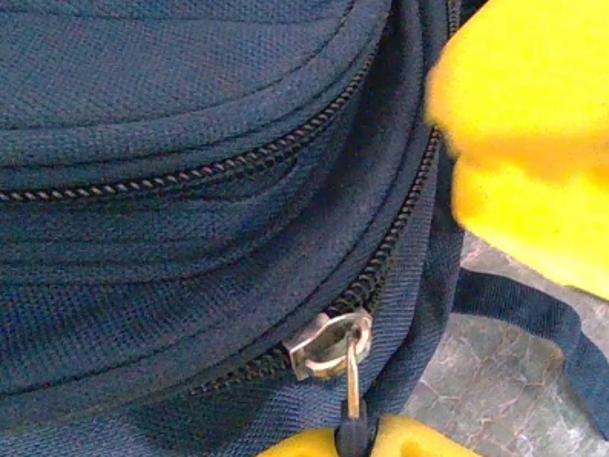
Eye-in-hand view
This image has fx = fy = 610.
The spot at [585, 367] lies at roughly 0.25 m from the camera.
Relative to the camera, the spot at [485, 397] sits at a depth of 0.23 m.
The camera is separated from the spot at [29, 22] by 0.08 m.
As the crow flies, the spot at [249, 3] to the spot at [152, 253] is 0.04 m.
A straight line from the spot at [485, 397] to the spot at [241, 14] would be 0.19 m long.
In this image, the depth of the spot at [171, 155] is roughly 0.08 m.
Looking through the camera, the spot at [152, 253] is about 0.09 m away.
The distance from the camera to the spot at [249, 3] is 0.09 m.
